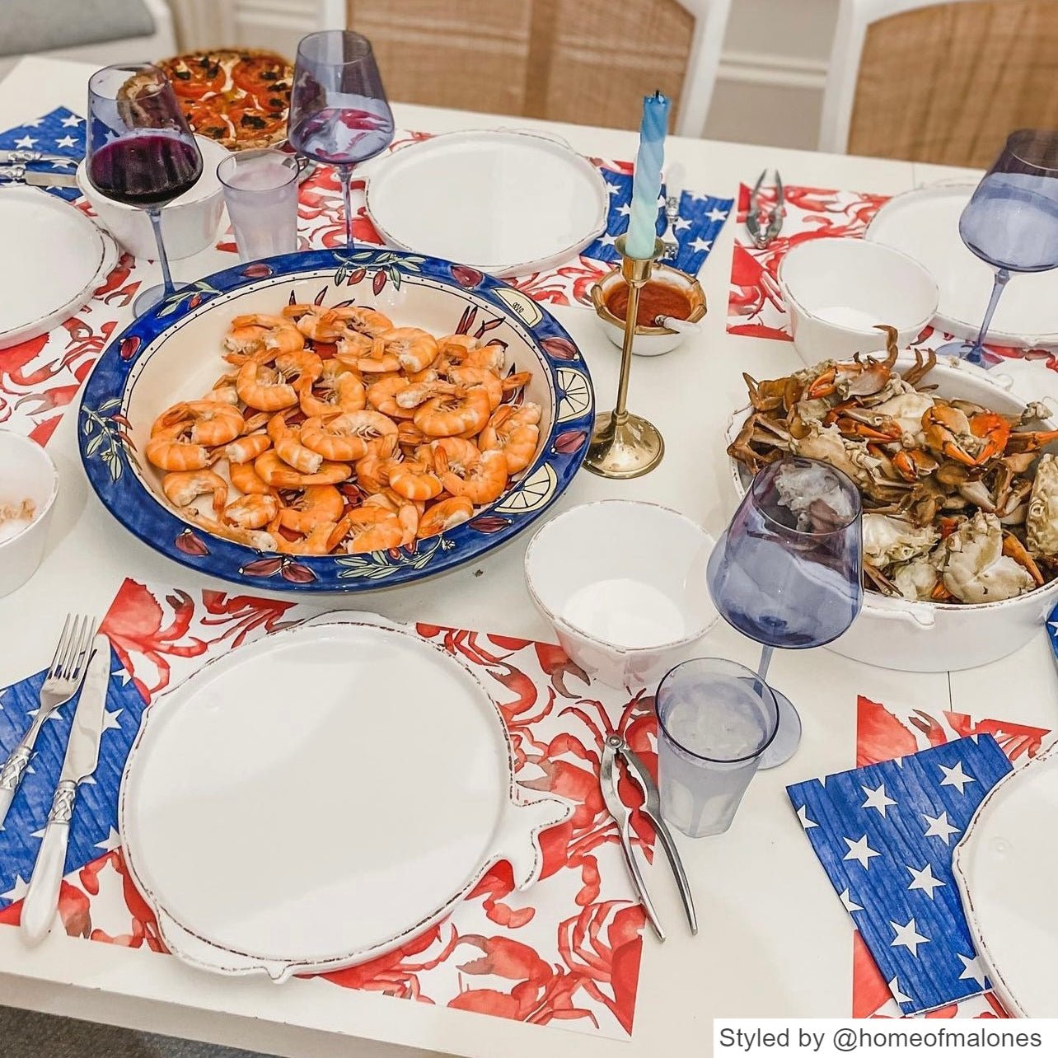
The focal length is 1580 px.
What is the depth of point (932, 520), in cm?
124.0
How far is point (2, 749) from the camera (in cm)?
118.4
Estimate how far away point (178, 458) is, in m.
1.344
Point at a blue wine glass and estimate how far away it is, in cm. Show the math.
Pixel: (790, 568)
Opposite edges: (767, 767), (803, 458)
Span in pixels = sqrt((803 - 767)^2 + (767 - 458)^2) = 311 px
Physical span ≈ 21.7 cm
Distance = focal length * physical span / span in pixels = 1580 * 21.7 / 311 = 110.2 cm
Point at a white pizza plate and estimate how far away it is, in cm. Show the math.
Pixel: (321, 799)
Opposite edges: (125, 853), (509, 745)
Span in pixels = sqrt((509 - 125)^2 + (853 - 745)^2) = 399 px
Physical span ≈ 29.2 cm
Distance = focal length * physical span / span in pixels = 1580 * 29.2 / 399 = 115.6 cm
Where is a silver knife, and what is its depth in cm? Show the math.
Pixel: (67, 796)
Opposite edges: (30, 943), (106, 637)
Span in pixels = sqrt((106 - 30)^2 + (943 - 637)^2) = 315 px
Physical span ≈ 22.9 cm
Distance = focal length * physical span / span in pixels = 1580 * 22.9 / 315 = 114.9 cm
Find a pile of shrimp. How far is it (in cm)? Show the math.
Pixel: (343, 432)
Opposite edges: (146, 454), (540, 413)
Span in pixels = sqrt((540 - 146)^2 + (454 - 413)^2) = 396 px
Physical span ≈ 34.4 cm
Distance = focal length * physical span / span in pixels = 1580 * 34.4 / 396 = 137.3 cm
